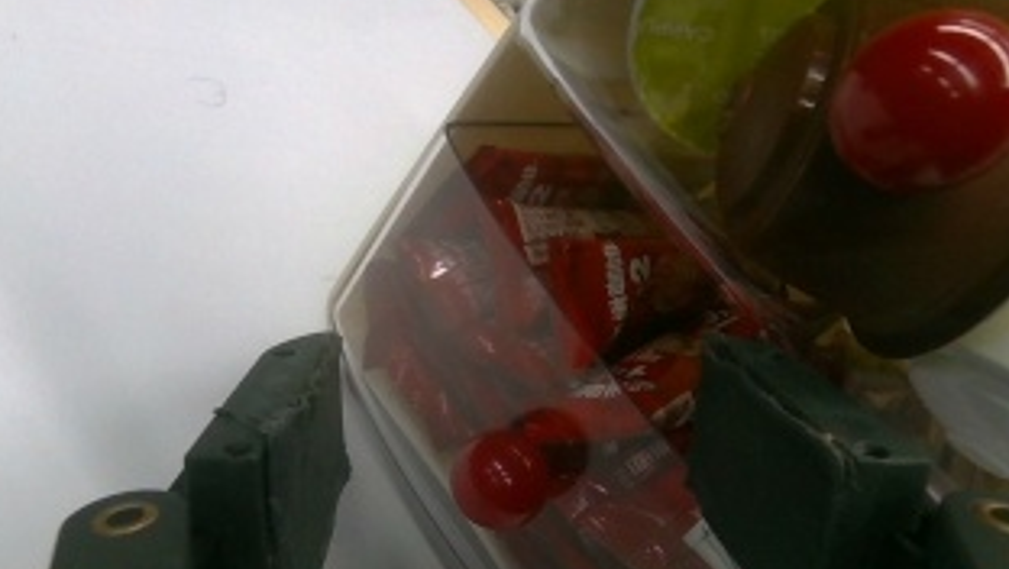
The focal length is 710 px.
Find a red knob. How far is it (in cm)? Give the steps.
Pixel: (933, 98)
Endpoints: (896, 28), (969, 172)
Span in pixels = √((969 - 896)² + (172 - 28)²) = 161 px
Actual span ≈ 1.6 cm
Distance from the camera = focal length × actual span / span in pixels = 710 × 1.6 / 161 = 7.1 cm
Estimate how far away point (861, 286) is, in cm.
9.2
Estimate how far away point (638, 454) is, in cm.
11.9
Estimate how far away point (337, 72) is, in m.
0.291
